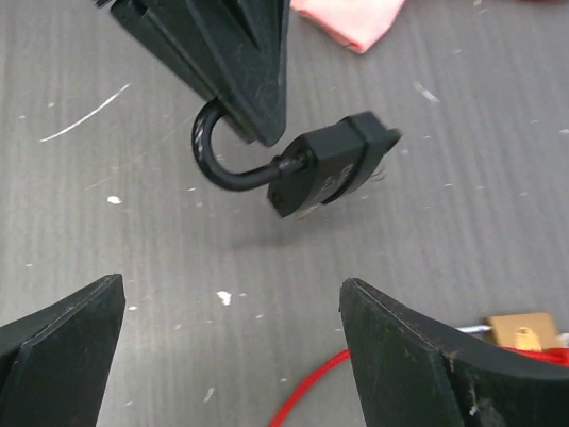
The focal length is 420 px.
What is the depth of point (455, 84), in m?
0.356
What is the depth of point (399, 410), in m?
0.097
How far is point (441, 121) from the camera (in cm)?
34.4
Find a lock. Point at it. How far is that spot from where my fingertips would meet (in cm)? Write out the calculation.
Where the fingertips would meet: pixel (230, 285), depth ≈ 14.9 cm
Lock: pixel (340, 155), depth ≈ 19.4 cm
Ahead = object depth − fingertip depth = 19.4 − 14.9 = 4.5 cm
Right of the fingertips ≈ 5.1 cm
Down from the fingertips ≈ -5.5 cm
Total distance = √(ahead² + right² + down²) = √(4.5² + 5.1² + (-5.5)²) = 8.7 cm
